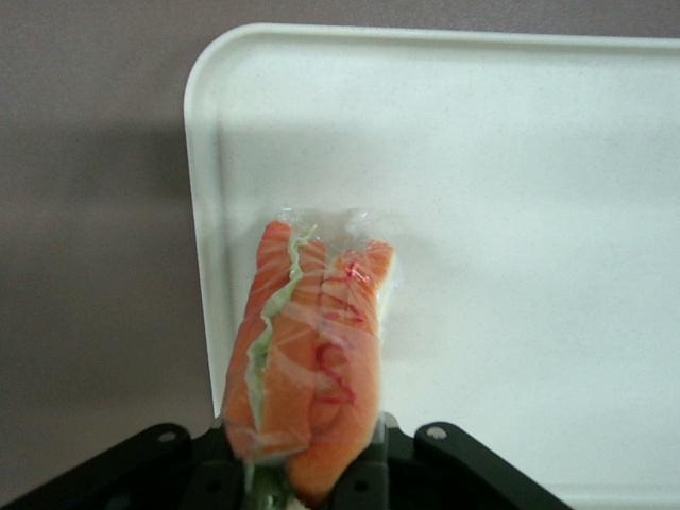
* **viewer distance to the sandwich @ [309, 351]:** 11.2 cm.
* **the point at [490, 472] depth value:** 9.6 cm.
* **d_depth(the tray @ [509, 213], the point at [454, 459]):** 9.4 cm.
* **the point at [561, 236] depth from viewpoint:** 20.0 cm.
